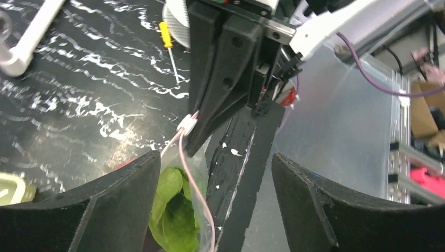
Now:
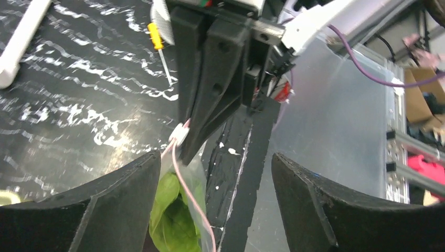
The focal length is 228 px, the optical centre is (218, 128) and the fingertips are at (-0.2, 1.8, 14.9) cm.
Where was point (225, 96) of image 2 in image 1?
[234, 91]
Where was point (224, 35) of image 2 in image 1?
[239, 31]
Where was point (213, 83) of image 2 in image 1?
[224, 77]
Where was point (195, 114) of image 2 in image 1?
[204, 107]
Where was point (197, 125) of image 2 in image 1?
[205, 117]
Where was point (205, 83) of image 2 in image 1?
[216, 76]
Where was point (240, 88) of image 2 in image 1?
[248, 85]
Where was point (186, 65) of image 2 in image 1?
[198, 59]
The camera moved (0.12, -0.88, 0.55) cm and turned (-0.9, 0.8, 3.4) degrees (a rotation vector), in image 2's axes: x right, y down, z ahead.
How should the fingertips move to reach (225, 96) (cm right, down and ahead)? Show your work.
Same point in image 1: (234, 91)
Lens distortion: small
With the camera's turn undone = (234, 91) rotated by (0.9, -0.8, -3.4) degrees = (229, 87)
Parallax in y = 87 - 96 = -9 px, too small to triangulate
Depth by eye: about 19.5 cm
Right of the camera = (x - centre x) * depth / focal length = (225 - 218) * 19.5 / 228 = 0.6 cm
Down from the camera = (y - centre y) * depth / focal length = (96 - 128) * 19.5 / 228 = -2.7 cm
Offset = (right, down, depth) - fingertips = (0.6, -2.7, 19.5) - (-0.2, 1.8, 14.9) = (0.8, -4.5, 4.6) cm
Would the fingertips close on that exact spot? no
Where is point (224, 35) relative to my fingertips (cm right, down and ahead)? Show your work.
Same point in image 1: (239, 31)
Lens distortion: too large to triangulate
Depth by eye: about 13.2 cm
Right of the camera = (x - centre x) * depth / focal length = (224 - 218) * 13.2 / 228 = 0.3 cm
Down from the camera = (y - centre y) * depth / focal length = (35 - 128) * 13.2 / 228 = -5.4 cm
Offset = (right, down, depth) - fingertips = (0.3, -5.4, 13.2) - (-0.2, 1.8, 14.9) = (0.5, -7.2, -1.7) cm
Would the fingertips close on that exact spot? no
